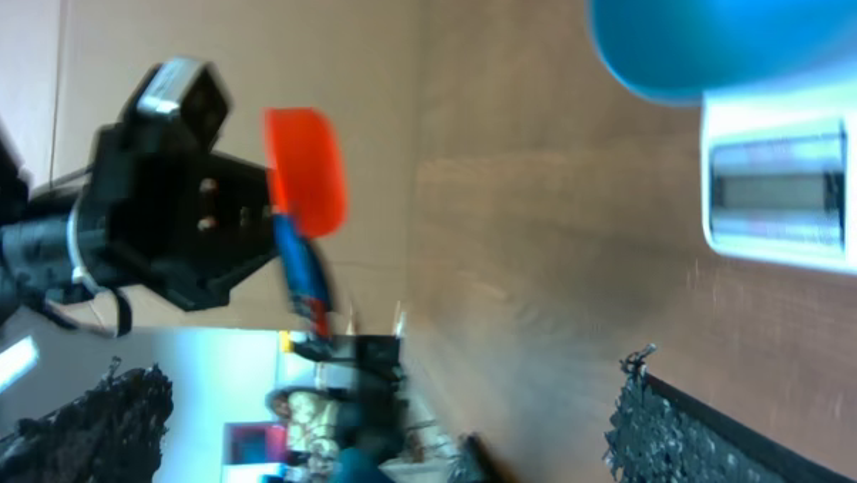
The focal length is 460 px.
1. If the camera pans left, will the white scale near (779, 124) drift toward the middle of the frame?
no
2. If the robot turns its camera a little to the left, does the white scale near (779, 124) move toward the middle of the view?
no
